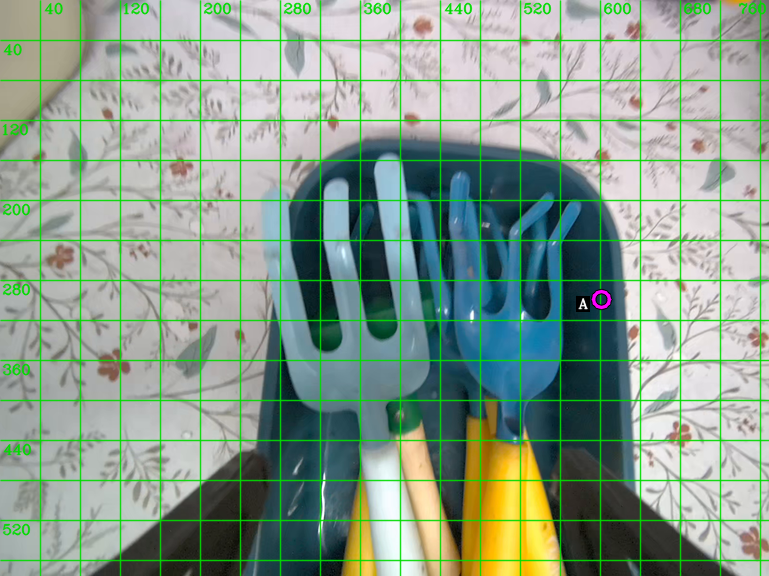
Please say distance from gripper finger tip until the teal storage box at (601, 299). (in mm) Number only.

121

